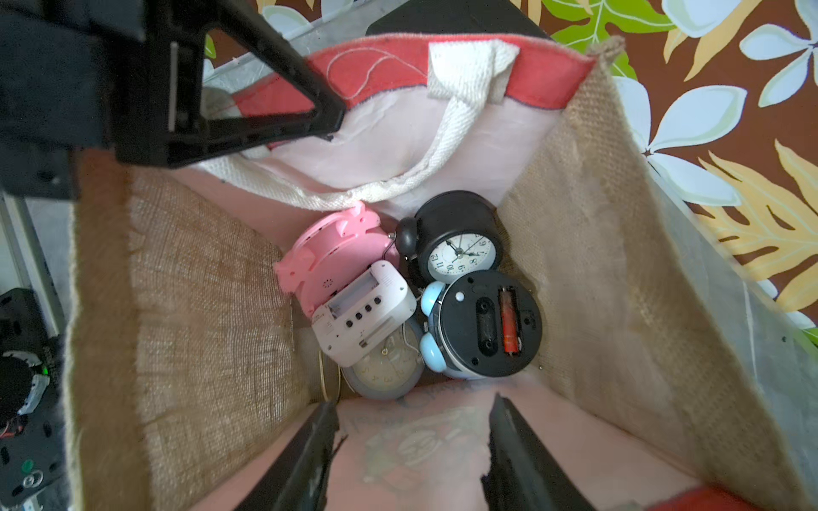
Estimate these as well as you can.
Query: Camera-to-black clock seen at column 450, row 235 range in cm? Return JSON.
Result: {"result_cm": 25.3}
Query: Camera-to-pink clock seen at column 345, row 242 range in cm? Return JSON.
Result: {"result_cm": 24.2}
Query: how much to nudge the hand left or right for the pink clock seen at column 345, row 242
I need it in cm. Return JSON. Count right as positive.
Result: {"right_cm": -5.4}
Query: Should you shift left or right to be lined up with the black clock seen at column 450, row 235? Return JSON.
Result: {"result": "right"}
